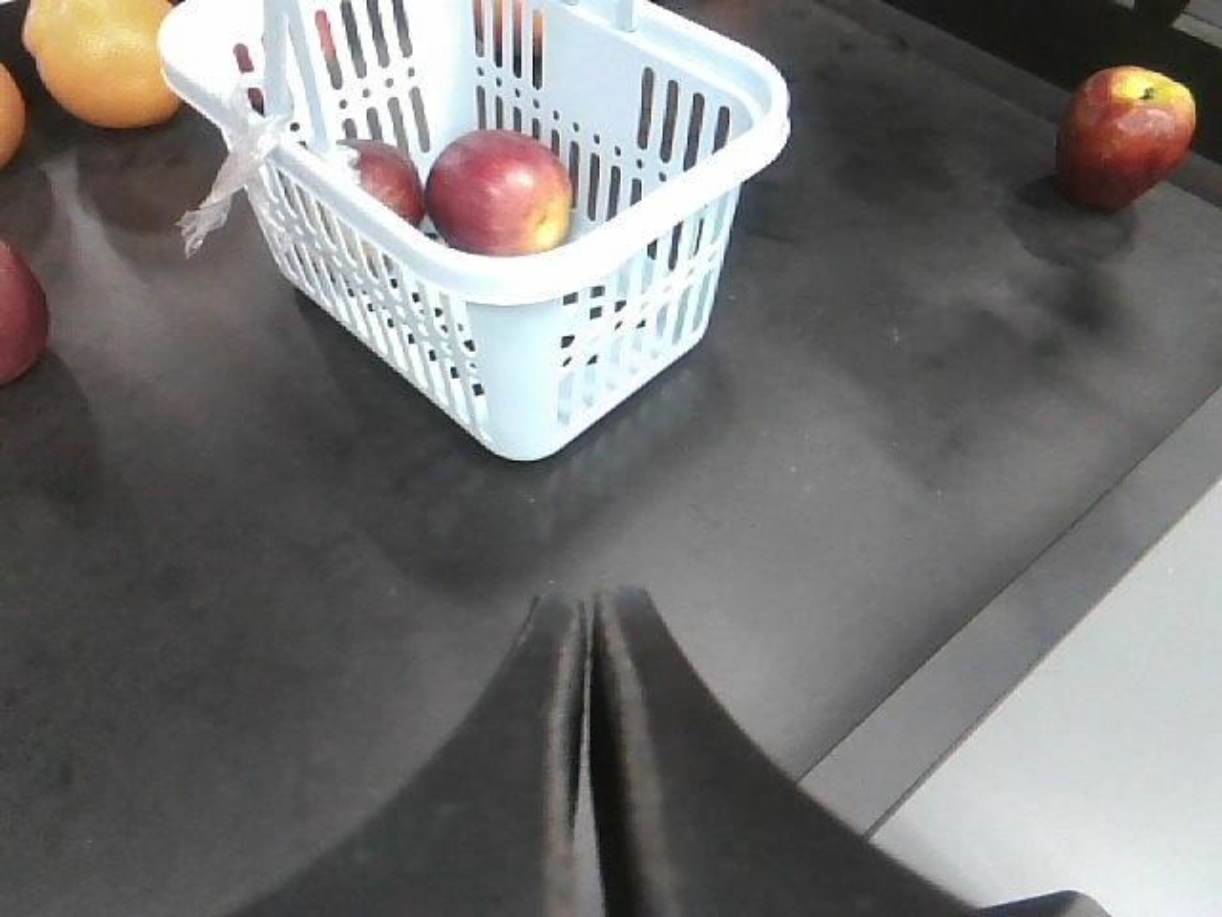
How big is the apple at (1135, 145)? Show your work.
Real span: about 6.7 cm
Endpoints: (1065, 117), (1176, 161)
Span in pixels = sqrt((1176 - 1065)^2 + (161 - 117)^2) = 119 px
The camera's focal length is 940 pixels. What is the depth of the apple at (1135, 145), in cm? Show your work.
Depth = focal length * real span / span in pixels = 940 * 6.7 / 119 = 52.9 cm
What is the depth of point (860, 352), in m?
0.519
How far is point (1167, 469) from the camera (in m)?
0.459
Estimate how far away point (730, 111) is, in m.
0.438
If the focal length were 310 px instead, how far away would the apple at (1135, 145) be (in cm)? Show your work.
Depth = focal length * real span / span in pixels = 310 * 6.7 / 119 = 17.5 cm
